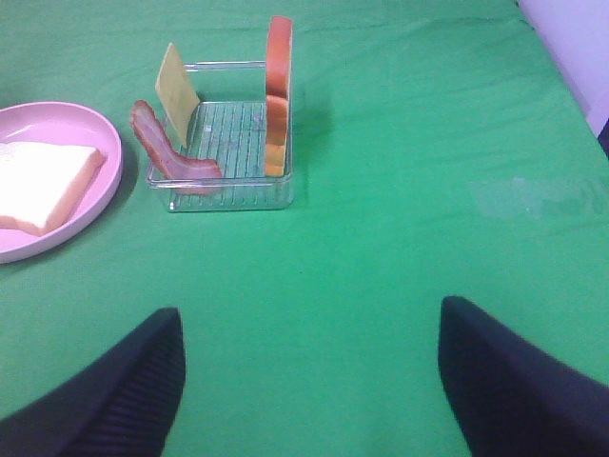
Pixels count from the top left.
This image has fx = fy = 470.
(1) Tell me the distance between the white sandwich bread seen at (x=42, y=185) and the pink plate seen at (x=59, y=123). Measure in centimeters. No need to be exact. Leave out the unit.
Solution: 11
